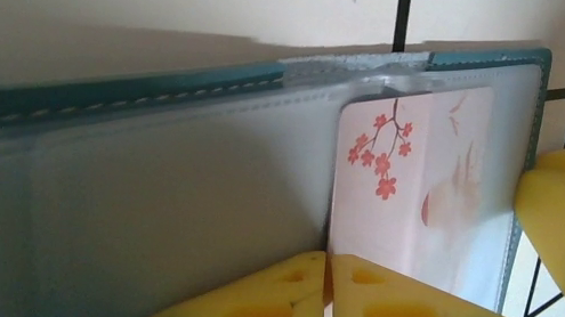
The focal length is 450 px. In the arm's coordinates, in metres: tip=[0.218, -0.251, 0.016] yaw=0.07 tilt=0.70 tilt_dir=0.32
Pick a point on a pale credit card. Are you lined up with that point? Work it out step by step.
Pale credit card: at (416, 171)
Where the gripper would land, going straight down: (308, 259)
Offset right in the image ≈ 0.033 m
Offset up in the image ≈ 0.013 m
Image right, in the arm's axes = (cos(yaw), sin(yaw)) = (cos(0.07), sin(0.07)) = (0.998, 0.070)
Image up, in the arm's axes = (-sin(yaw), cos(yaw)) = (-0.070, 0.998)
Move = offset right · image right + offset up · image up = 0.033 · (0.998, 0.070) + 0.013 · (-0.070, 0.998) = (0.032, 0.015) m
Goal = tip + move = (0.218, -0.251) + (0.032, 0.015) = (0.250, -0.236) m
Distance to move = √(0.032² + 0.015²) = 0.035 m
Lined up (within 0.02 m)? 0.035 ≥ 0.02, so no
